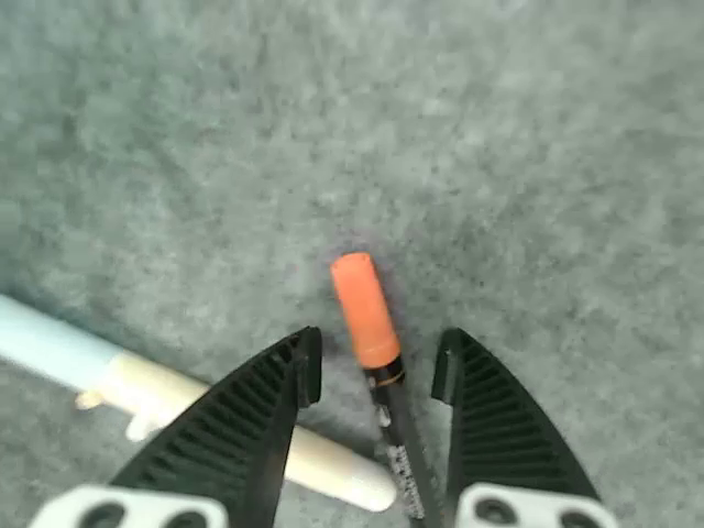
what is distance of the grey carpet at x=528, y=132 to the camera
~108 millimetres
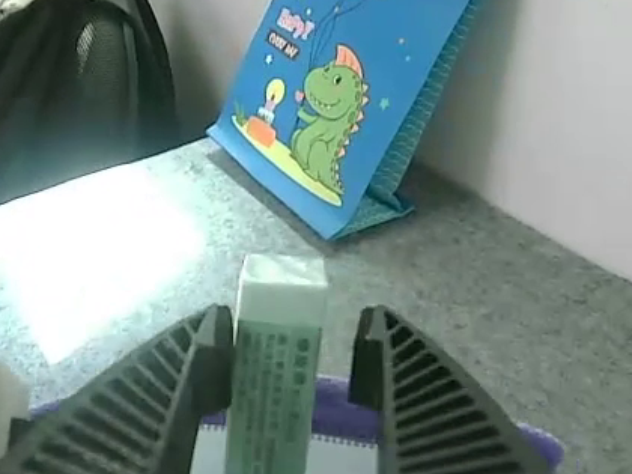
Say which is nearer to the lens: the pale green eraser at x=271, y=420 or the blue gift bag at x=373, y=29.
the pale green eraser
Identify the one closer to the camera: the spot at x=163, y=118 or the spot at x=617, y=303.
the spot at x=617, y=303
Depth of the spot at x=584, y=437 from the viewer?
~379 millimetres
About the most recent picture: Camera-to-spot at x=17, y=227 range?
~523 millimetres
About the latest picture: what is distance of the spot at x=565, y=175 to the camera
~494 millimetres
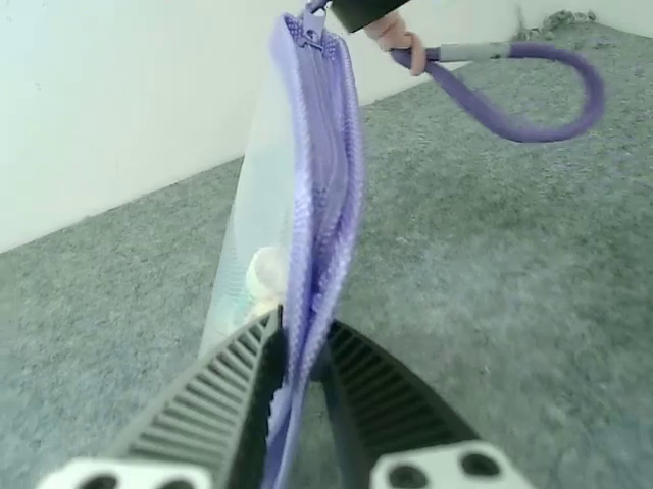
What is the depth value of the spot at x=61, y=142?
~415 millimetres
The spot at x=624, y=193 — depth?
~372 millimetres
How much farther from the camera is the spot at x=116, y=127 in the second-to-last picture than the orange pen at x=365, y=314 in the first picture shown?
613 millimetres
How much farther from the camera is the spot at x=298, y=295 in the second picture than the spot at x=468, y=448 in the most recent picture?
47 millimetres
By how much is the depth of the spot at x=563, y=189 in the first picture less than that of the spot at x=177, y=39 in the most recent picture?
311 millimetres
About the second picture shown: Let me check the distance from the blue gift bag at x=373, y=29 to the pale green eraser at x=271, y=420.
~423 millimetres
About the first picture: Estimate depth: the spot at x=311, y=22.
~101 millimetres
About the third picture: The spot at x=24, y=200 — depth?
~421 millimetres
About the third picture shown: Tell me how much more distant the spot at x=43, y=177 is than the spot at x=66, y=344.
~90 millimetres
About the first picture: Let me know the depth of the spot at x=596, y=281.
~120 millimetres
